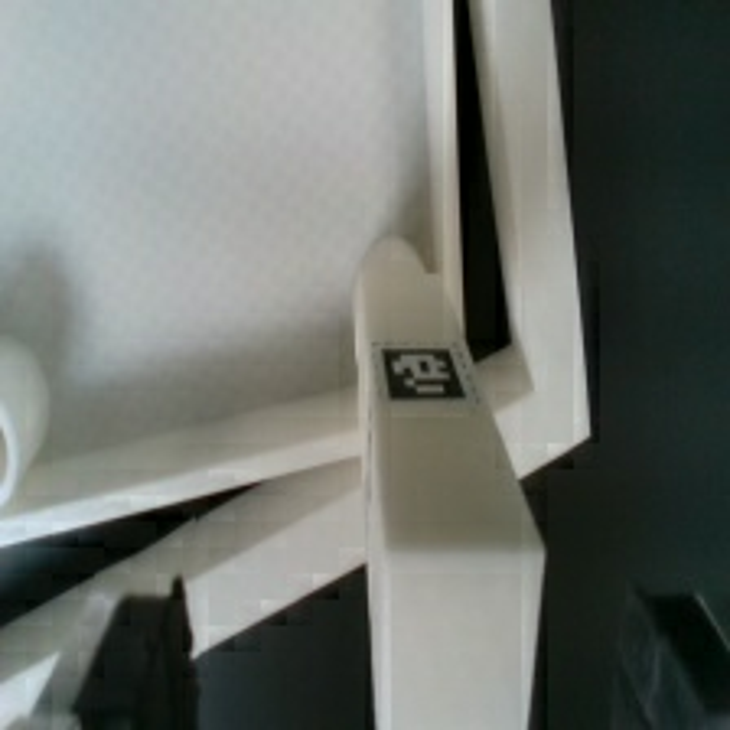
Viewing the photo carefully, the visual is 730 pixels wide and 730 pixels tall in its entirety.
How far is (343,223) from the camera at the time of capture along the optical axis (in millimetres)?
213

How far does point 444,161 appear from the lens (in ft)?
0.674

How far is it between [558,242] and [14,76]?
0.676ft

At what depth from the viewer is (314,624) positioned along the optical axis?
0.831 feet

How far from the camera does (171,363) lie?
22.0 cm

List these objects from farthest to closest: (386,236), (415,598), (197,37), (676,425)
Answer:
(676,425) > (386,236) > (197,37) > (415,598)

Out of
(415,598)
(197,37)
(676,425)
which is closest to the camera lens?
(415,598)

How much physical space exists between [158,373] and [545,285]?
16.0 cm

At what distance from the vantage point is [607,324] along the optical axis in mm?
231

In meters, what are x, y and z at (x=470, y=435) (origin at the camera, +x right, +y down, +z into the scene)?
(0.024, 0.010, 0.121)

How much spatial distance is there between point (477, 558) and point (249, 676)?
0.191m

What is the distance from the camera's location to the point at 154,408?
8.80 inches

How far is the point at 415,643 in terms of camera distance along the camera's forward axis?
101 millimetres

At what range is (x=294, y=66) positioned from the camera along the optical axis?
199 mm

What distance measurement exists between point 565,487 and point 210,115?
0.184m

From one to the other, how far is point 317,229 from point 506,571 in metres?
0.134

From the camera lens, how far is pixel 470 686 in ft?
0.341

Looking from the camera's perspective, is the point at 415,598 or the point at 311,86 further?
the point at 311,86

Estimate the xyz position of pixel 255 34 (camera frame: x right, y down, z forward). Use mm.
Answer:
(-43, -69, 196)

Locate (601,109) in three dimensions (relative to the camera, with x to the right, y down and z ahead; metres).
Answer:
(0.094, -0.057, 0.211)

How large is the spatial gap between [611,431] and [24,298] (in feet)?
0.843

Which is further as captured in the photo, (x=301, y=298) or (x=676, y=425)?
(x=676, y=425)
